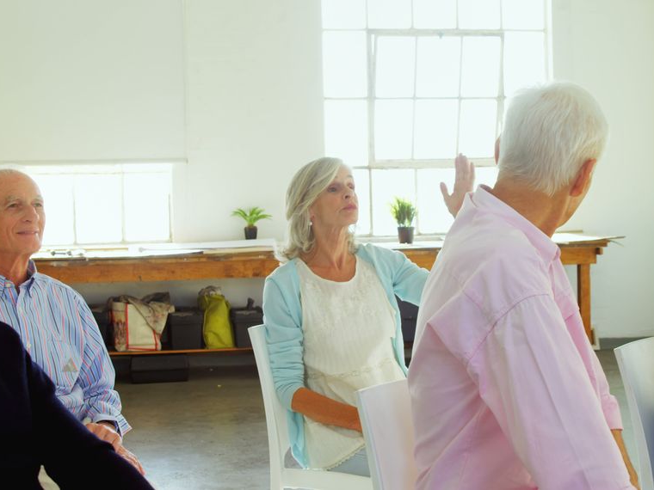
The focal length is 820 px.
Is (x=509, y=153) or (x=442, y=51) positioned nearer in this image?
(x=509, y=153)

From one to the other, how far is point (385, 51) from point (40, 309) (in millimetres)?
4646

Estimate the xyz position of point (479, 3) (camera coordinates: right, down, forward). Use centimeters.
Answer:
(122, -193, 648)

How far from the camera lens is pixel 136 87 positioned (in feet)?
20.1

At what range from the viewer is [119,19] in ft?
20.0

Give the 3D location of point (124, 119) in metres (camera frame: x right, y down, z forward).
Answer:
(-1.49, -0.92, 6.14)

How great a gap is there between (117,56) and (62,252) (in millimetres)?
1503

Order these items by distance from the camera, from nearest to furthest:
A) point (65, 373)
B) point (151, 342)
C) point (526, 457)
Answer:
point (526, 457) → point (65, 373) → point (151, 342)

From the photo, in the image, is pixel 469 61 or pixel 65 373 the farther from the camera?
pixel 469 61

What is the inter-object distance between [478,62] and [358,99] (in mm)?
1012

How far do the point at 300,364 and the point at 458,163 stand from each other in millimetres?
785

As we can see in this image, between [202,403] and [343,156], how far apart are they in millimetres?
2361

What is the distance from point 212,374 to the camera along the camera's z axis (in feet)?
19.9

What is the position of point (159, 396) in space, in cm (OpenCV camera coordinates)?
(-108, 99, 540)

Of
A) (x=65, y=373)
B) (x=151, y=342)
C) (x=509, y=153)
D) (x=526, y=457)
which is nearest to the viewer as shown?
(x=526, y=457)

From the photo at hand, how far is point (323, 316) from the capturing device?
102 inches

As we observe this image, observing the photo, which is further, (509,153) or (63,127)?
(63,127)

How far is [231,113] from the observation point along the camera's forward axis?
6218 mm

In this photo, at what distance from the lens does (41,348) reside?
2303 millimetres

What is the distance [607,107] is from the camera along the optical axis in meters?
6.35

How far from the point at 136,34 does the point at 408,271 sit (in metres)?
4.08

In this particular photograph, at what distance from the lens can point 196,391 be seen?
5.53m

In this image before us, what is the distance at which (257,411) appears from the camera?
196 inches
